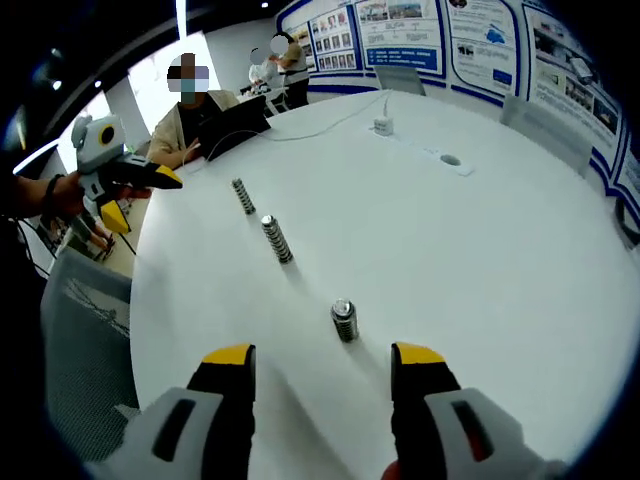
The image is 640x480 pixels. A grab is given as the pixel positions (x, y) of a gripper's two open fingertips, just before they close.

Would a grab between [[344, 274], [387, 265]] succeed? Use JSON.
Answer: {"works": false, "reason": "misses"}

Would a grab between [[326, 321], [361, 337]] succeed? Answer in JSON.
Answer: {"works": true}

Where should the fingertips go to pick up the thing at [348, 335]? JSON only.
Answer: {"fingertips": [[321, 329], [370, 318]]}

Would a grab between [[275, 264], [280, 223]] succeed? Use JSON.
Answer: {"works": true}

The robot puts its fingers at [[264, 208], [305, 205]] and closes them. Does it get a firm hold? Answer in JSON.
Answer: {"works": false, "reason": "misses"}

